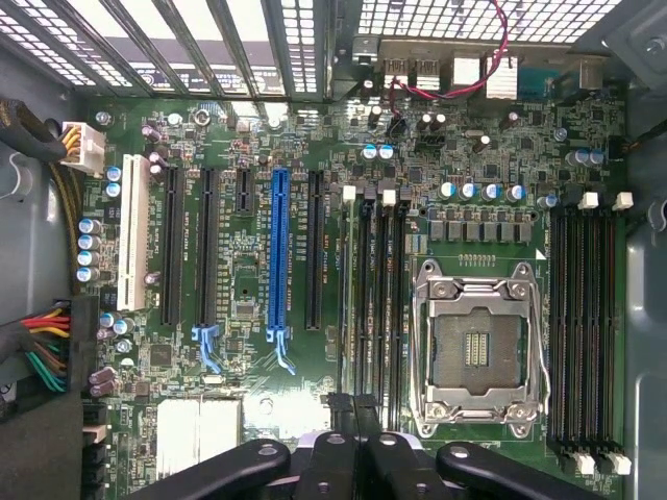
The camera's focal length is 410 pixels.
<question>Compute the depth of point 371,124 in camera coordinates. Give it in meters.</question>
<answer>It's roughly 0.242 m from the lens.</answer>
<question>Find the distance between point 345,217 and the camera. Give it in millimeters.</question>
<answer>That's 237 mm.</answer>
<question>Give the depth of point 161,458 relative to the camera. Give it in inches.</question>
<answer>Looks like 8.8 in.</answer>
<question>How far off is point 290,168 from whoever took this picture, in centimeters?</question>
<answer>It's 24.1 cm away.</answer>
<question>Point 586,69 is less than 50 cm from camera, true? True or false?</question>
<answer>True</answer>
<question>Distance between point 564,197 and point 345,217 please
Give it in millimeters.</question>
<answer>~126 mm</answer>
